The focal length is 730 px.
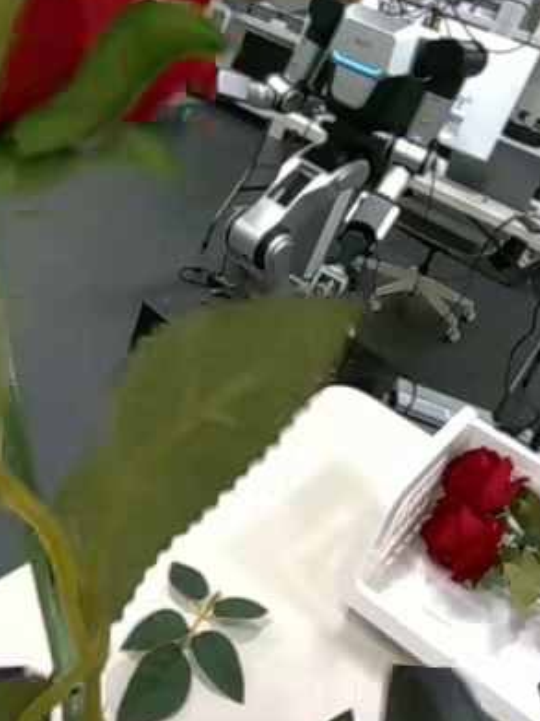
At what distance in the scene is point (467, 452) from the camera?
79.7 cm

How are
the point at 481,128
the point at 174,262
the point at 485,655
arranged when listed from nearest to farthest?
1. the point at 485,655
2. the point at 481,128
3. the point at 174,262

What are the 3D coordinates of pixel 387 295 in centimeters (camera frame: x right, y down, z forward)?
(58.6, -32.9, 368.2)

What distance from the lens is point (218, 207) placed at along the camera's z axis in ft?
13.402

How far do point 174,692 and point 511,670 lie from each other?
0.318m

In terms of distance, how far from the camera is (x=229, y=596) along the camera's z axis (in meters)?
0.618

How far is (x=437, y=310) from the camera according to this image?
365.9 centimetres

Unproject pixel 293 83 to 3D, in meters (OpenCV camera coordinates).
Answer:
(0.073, -0.853, 2.199)

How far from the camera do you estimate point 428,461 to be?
2.258ft

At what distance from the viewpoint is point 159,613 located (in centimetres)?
56.7

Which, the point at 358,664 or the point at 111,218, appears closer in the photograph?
the point at 358,664

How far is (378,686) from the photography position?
59.8 centimetres

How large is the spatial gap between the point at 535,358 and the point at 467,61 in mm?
1642

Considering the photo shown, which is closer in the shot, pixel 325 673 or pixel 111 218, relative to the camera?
pixel 325 673

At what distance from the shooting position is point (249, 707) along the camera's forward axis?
536mm

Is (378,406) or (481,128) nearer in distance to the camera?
(378,406)

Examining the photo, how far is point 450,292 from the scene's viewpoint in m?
3.760

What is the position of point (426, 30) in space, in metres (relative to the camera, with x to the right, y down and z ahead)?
(0.421, -0.893, 1.943)

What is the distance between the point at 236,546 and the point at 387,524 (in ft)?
0.453

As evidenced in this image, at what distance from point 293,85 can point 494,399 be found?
1588 mm

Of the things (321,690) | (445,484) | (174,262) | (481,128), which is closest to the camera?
(321,690)

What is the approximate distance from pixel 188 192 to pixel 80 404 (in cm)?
232.6

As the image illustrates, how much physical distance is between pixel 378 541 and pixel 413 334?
282.8 centimetres
